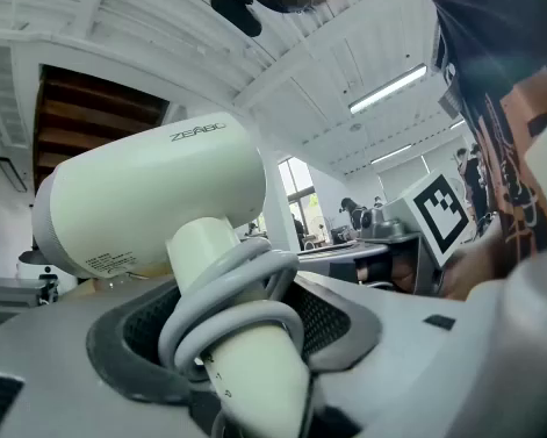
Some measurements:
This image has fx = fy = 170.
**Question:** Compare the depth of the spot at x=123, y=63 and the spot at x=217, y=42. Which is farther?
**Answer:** The spot at x=217, y=42.

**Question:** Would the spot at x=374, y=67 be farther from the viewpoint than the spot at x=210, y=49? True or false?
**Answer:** True.

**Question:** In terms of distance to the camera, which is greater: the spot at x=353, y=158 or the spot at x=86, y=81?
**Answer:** The spot at x=353, y=158.

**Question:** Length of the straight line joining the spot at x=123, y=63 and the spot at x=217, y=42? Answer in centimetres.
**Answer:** Around 79.6cm.

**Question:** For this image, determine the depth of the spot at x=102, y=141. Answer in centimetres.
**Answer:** Around 111.8cm.

